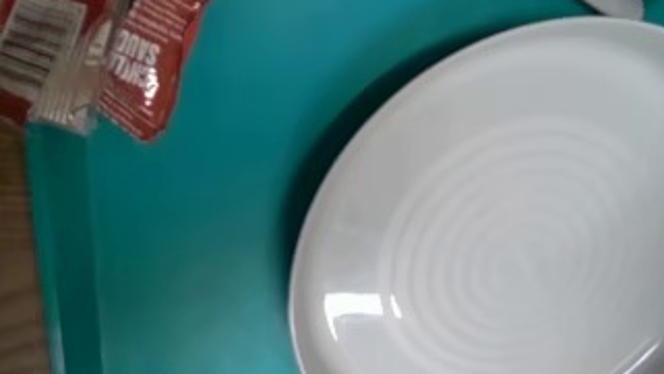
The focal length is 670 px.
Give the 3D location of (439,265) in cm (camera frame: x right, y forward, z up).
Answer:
(4.0, 25.6, -3.0)

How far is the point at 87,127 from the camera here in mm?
172

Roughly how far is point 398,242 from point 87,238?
0.110 meters

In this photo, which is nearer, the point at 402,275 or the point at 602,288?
the point at 402,275

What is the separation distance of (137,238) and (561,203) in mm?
157

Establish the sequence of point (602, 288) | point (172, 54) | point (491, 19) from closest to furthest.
point (172, 54)
point (491, 19)
point (602, 288)

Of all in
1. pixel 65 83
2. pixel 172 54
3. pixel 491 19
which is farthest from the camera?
pixel 491 19

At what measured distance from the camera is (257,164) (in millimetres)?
230

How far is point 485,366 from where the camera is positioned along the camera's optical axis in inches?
10.88

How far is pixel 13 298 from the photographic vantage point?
0.231m

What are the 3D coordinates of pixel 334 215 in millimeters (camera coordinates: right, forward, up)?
(1, 239, -10)

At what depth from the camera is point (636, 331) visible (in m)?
0.286

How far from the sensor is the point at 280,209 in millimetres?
237

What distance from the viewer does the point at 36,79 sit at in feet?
0.546

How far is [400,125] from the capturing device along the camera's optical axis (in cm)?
23.3

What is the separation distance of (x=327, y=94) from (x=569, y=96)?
0.280ft

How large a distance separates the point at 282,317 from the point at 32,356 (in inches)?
3.70

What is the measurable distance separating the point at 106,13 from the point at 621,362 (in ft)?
0.812

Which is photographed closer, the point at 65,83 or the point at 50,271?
the point at 65,83

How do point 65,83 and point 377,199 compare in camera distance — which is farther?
point 377,199

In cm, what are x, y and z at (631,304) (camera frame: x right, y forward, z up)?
(12.4, 28.1, -4.9)

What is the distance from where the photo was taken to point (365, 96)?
229 millimetres

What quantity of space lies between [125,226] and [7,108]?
0.253 feet
